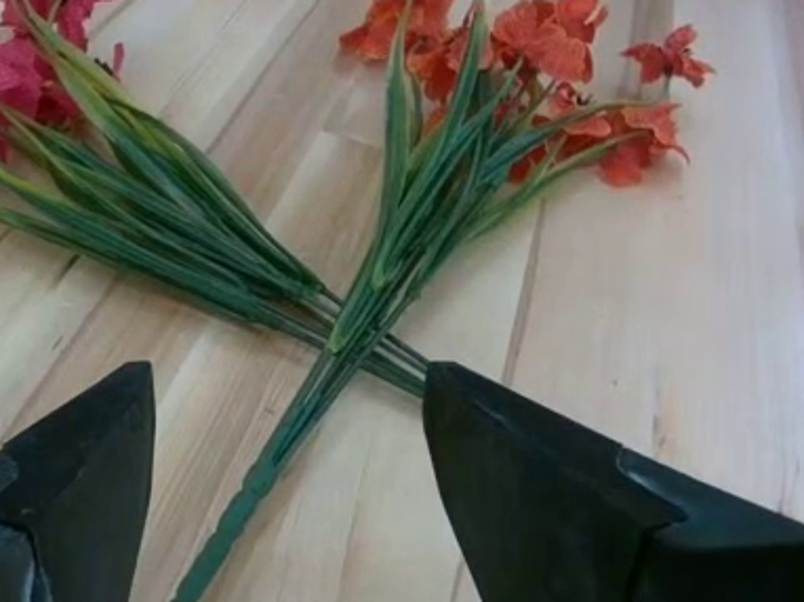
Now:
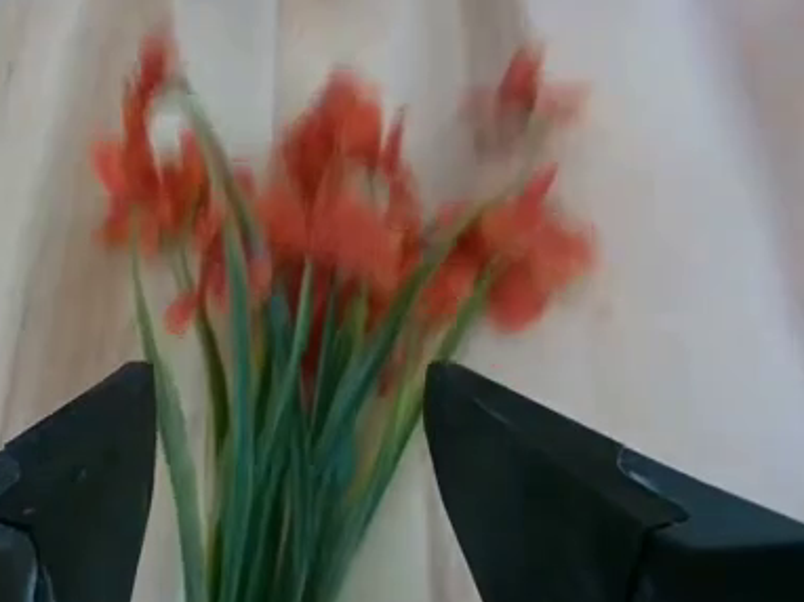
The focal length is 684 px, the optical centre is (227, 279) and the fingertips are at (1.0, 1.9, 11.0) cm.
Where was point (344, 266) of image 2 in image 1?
[543, 66]
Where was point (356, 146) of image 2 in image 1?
[568, 18]
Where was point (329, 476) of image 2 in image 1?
[488, 180]
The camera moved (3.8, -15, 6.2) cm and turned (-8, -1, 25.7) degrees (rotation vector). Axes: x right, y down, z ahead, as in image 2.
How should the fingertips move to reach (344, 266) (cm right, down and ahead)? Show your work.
Same point in image 1: (543, 66)
Lens distortion: small
Corrected for the turn = (543, 66) rotated by (8, 1, -25.7) degrees = (424, -175)
Parallax in y = -175 - 266 = -441 px
Pixels from centre = -175 - 279 = -454 px
Depth = (focal length * move down - pixels from centre * move ahead) / parallax = (684 * (-15) - (-454) * 6.2) / (-441) = (-10260 - (-2814.8)) / (-441) = -7445.2 / (-441) = 16.9 cm
Right of the camera = (x - centre x) * depth / focal length = (344 - 227) * 16.9 / 684 = 2.9 cm
Down from the camera = (y - centre y) * depth / focal length = (266 - 279) * 16.9 / 684 = -0.3 cm
From the fingertips = (right, down, depth) - fingertips = (2.9, -0.3, 16.9) - (1.0, 1.9, 11.0) = (1.9, -2.2, 5.9) cm
Between the fingers? no
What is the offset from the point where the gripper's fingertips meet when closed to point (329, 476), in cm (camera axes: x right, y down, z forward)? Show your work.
Same point in image 1: (488, 180)
Lens distortion: small
Corrected for the turn = (488, 180) rotated by (8, 1, -25.7) degrees = (419, -31)
Parallax in y = -31 - 476 = -507 px
Pixels from centre = -31 - 279 = -310 px
Depth = (focal length * move down - pixels from centre * move ahead) / parallax = (684 * (-15) - (-310) * 6.2) / (-507) = (-10260 - (-1922)) / (-507) = -8338 / (-507) = 16.4 cm
Right of the camera = (x - centre x) * depth / focal length = (329 - 227) * 16.4 / 684 = 2.4 cm
Down from the camera = (y - centre y) * depth / focal length = (476 - 279) * 16.4 / 684 = 4.7 cm
From the fingertips = (right, down, depth) - fingertips = (2.4, 4.7, 16.4) - (1.0, 1.9, 11.0) = (1.4, 2.8, 5.4) cm
Between the fingers? no
